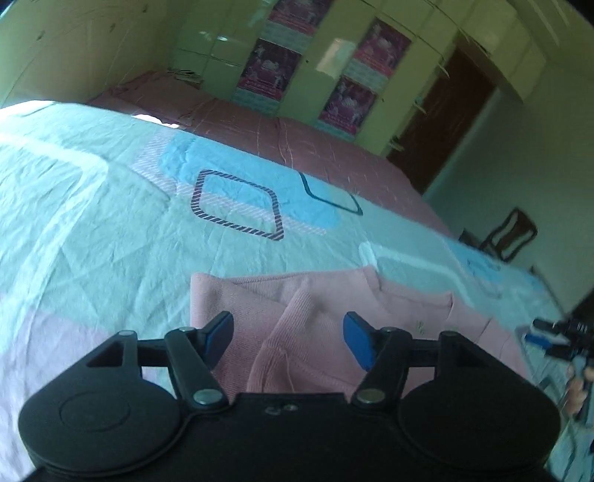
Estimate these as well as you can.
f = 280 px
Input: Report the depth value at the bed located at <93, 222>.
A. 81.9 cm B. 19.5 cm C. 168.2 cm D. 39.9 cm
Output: B
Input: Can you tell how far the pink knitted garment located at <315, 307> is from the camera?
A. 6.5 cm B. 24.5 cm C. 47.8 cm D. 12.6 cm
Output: B
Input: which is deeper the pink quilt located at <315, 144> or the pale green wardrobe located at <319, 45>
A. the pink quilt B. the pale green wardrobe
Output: B
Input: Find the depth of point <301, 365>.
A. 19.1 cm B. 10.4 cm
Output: A
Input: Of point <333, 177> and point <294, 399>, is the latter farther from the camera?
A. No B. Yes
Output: A
